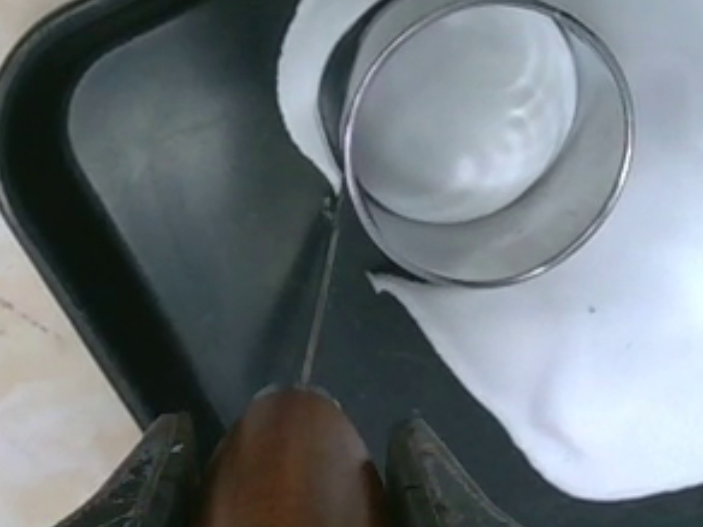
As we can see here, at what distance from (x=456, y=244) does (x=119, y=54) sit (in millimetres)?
100

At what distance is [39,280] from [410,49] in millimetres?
115

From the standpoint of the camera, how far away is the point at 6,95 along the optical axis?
232mm

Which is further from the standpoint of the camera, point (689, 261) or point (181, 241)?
point (689, 261)

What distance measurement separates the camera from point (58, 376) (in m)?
0.29

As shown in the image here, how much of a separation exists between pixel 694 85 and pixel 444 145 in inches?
2.72

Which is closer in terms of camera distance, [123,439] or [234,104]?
[234,104]

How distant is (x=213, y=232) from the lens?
278 mm

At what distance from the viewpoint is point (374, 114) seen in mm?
268

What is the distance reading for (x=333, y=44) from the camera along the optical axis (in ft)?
0.85

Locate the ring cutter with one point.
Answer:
(487, 256)

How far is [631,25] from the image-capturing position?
270 mm

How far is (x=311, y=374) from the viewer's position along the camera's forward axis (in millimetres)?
302

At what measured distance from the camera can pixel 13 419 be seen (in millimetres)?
293

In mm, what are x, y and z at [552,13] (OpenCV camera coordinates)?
(49, -61, 258)

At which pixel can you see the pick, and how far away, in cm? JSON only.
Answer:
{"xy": [280, 472], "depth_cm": 11.4}

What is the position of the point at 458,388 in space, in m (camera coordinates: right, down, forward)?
(0.032, 0.038, 0.313)

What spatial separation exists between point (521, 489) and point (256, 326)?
0.11 meters

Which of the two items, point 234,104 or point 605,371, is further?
point 605,371
